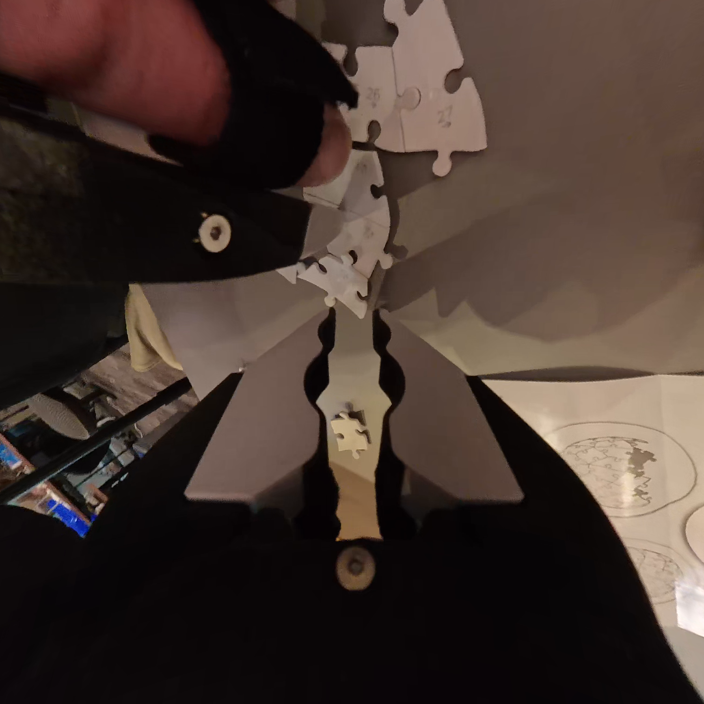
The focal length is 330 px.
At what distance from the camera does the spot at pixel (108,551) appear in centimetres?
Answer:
Around 5.6 centimetres.
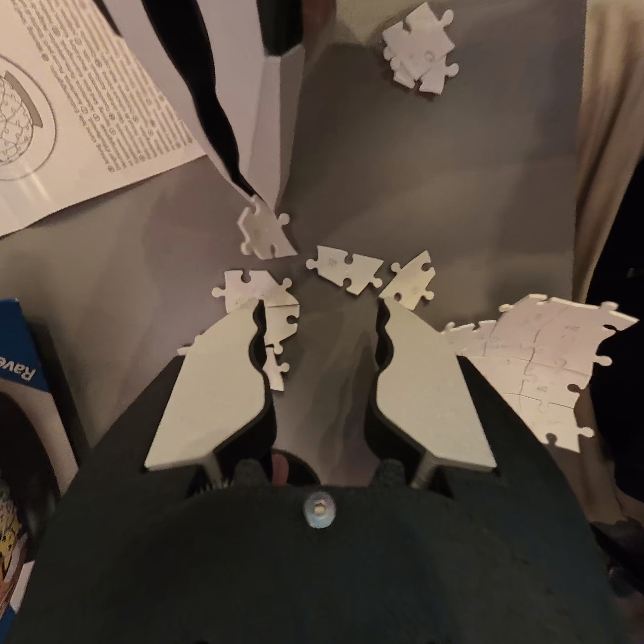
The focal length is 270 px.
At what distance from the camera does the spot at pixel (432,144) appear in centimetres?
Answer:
Around 16.1 centimetres.
